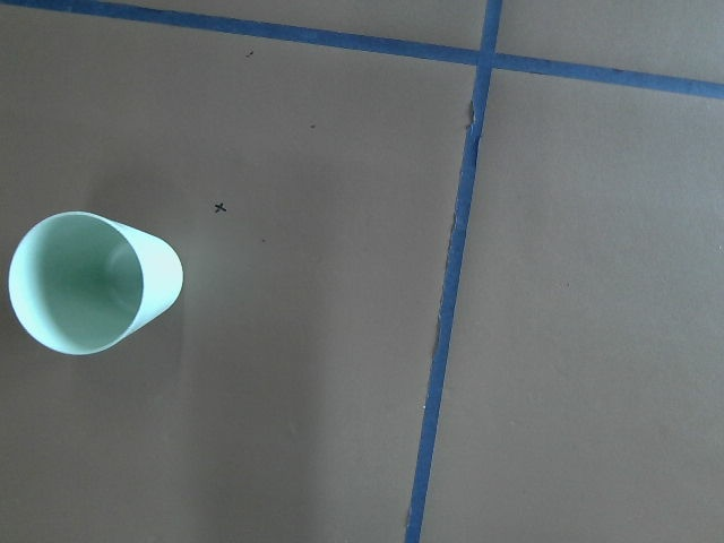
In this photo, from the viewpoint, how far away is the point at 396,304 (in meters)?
0.359

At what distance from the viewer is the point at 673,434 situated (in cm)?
35.8

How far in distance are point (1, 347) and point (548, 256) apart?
0.386 meters

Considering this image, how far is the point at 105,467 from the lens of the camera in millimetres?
369

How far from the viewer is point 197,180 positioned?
0.359 m

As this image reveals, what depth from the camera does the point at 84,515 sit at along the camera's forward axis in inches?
14.58

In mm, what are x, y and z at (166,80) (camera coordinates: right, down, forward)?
(-134, -129, 357)

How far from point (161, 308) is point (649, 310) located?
32.2cm

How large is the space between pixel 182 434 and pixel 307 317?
0.396 feet

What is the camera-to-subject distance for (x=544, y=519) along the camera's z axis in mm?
363

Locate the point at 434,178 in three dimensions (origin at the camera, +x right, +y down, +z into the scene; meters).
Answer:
(0.049, -0.062, 0.355)

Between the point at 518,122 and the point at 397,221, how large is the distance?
10.5 centimetres

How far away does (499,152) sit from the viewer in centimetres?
35.4

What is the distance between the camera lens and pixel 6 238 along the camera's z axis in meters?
0.364

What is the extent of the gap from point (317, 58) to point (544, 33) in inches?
6.03

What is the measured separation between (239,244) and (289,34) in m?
0.147

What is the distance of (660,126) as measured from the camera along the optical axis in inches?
13.79

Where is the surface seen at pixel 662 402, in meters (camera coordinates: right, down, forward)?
(0.205, 0.091, 0.358)
